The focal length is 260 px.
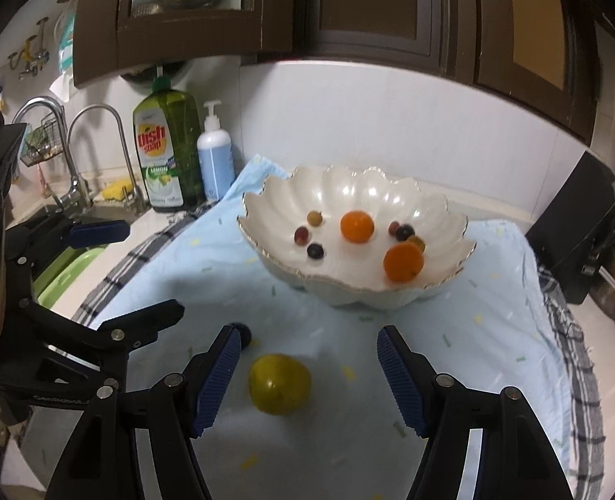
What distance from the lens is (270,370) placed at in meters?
0.160

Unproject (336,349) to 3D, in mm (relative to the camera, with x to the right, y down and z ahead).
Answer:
(26, 89, 217)

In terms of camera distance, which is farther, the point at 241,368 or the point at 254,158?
the point at 254,158

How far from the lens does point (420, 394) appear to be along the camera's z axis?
6.6 cm

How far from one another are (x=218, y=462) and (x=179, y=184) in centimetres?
40.2

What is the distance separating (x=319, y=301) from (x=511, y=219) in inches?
16.17

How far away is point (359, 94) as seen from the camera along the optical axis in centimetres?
34.3

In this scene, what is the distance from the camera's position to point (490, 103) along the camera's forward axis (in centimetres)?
28.5

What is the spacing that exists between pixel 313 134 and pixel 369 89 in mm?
123

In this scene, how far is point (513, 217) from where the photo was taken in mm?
371

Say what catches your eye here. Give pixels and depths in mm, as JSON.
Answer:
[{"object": "blue cloth", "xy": [492, 347], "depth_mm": 204}, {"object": "yellow fruit", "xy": [280, 384], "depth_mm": 153}]

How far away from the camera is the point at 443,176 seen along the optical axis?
389mm

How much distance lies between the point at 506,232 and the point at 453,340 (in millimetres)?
257

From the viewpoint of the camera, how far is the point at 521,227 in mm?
373

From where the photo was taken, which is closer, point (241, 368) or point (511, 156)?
point (241, 368)

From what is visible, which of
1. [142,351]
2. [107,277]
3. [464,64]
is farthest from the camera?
[464,64]

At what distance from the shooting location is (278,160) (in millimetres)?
444

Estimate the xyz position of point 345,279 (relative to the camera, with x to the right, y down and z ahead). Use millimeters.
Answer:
(43, 33, 283)
